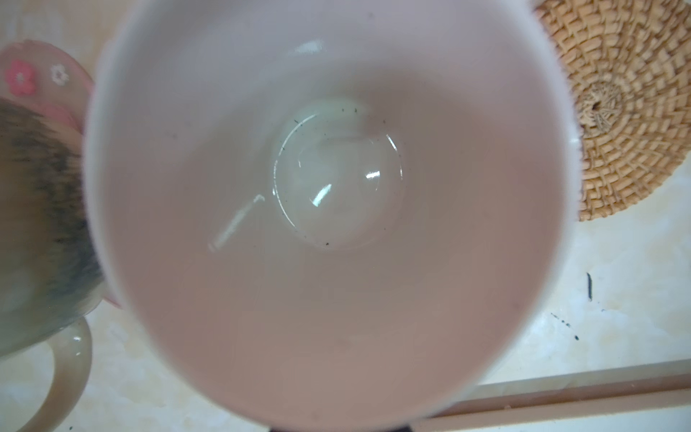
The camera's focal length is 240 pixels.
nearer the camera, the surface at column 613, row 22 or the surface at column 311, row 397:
the surface at column 311, row 397
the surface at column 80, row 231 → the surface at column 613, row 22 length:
10 inches
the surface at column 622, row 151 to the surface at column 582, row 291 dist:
3 inches
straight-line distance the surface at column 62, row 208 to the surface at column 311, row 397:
4 inches
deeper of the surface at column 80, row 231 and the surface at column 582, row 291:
the surface at column 582, row 291
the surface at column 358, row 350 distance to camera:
3 inches
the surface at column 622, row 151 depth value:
5 inches
